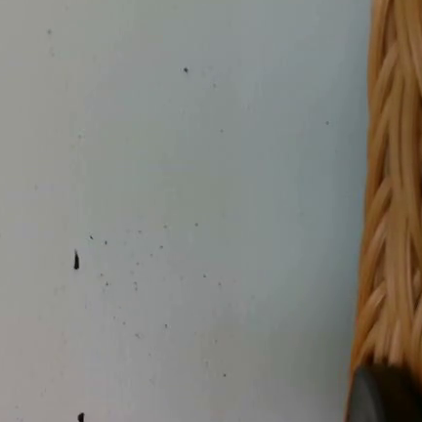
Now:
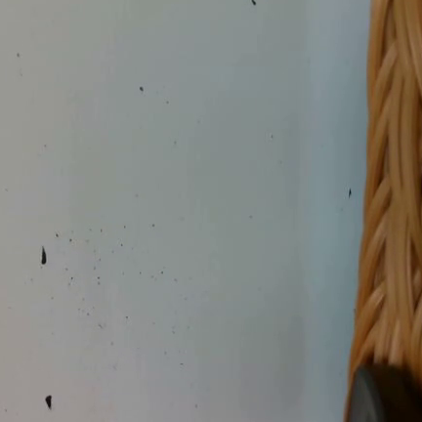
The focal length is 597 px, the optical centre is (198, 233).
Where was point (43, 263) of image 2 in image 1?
[76, 268]
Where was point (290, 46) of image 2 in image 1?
[346, 19]
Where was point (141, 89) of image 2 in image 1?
[182, 70]
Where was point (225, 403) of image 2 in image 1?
[273, 419]
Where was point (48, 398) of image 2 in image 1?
[80, 415]
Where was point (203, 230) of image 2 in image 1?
[251, 228]
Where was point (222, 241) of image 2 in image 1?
[271, 240]
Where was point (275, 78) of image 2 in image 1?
[330, 56]
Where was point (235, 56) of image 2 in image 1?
[287, 31]
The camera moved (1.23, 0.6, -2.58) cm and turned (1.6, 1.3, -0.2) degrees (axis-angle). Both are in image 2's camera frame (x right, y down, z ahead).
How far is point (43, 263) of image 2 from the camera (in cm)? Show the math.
Match in image 1: (76, 268)
Lens distortion: small
Corrected for the turn = (76, 268) rotated by (-1.6, -1.3, 0.2) degrees = (61, 285)
Shift in y = 285 − 263 = 22 px
Pixels from centre = 285 − 233 = 52 px
Depth = (focal length × move down − pixels from centre × move ahead) / shift = (597 × 0.6 − 52 × (-2.58)) / 22 = (358.2 − (-134.16)) / 22 = 492.36 / 22 = 22.4 cm
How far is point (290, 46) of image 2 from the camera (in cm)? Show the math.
Match in image 1: (346, 19)
Lens distortion: small
Corrected for the turn = (346, 19) rotated by (-1.6, -1.3, 0.2) degrees = (331, 39)
Shift in x = 331 − 290 = 41 px
Pixels from centre = 331 − 198 = 133 px
Depth = (focal length × move right − pixels from centre × move ahead) / shift = (597 × 1.23 − 133 × (-2.58)) / 41 = (734.31 − (-343.14)) / 41 = 1077.45 / 41 = 26.3 cm
